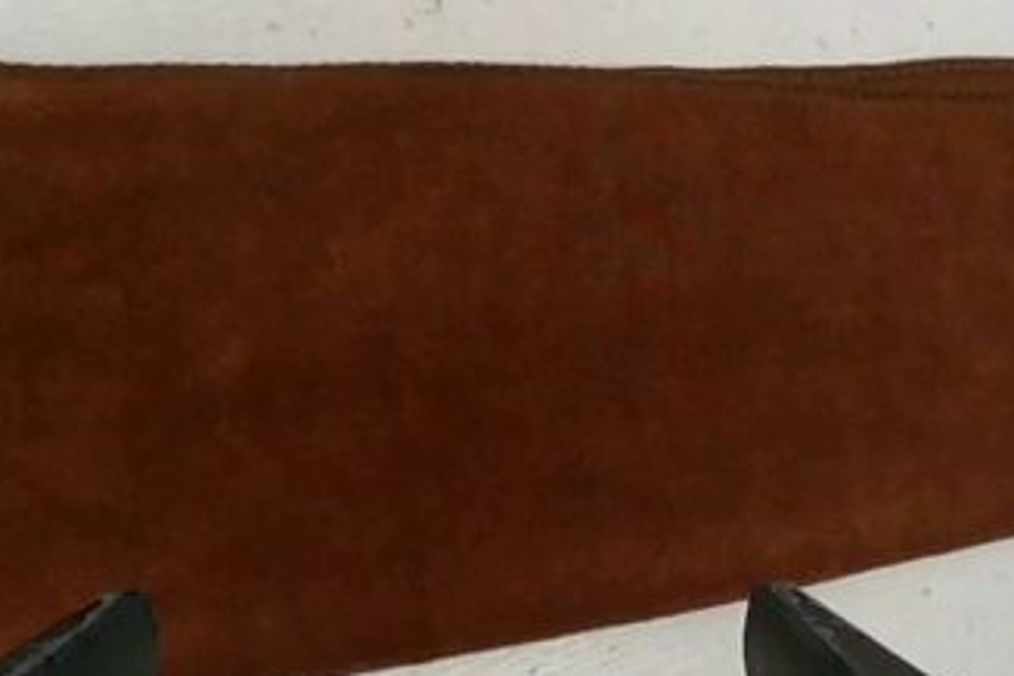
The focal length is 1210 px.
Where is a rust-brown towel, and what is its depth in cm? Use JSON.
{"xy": [386, 364], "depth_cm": 29.3}
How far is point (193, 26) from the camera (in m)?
0.285
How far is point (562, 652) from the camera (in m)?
0.320
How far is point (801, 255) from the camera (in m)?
0.345
